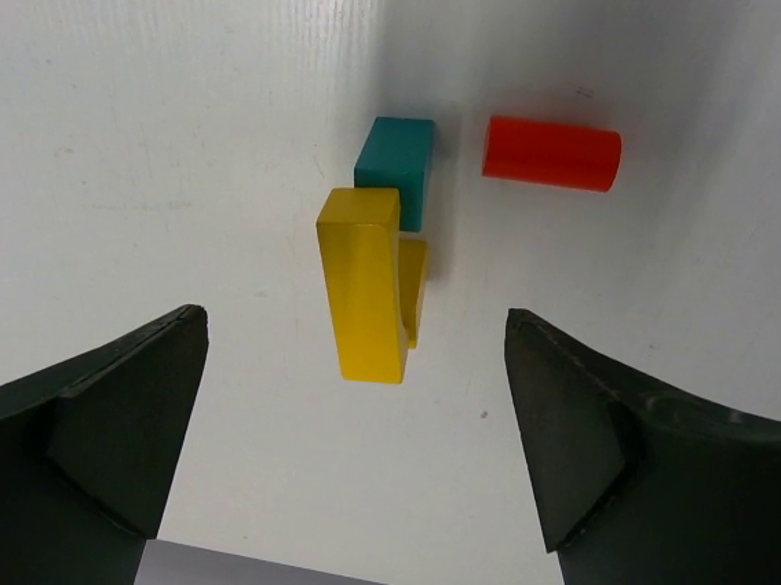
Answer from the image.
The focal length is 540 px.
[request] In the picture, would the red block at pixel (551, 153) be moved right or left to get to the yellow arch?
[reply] Left
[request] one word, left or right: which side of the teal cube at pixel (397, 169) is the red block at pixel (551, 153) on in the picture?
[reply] Right
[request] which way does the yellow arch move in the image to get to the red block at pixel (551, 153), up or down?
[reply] Up
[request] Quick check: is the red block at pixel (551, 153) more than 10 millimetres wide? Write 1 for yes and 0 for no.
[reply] 1
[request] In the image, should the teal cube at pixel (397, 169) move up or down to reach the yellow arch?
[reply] Down
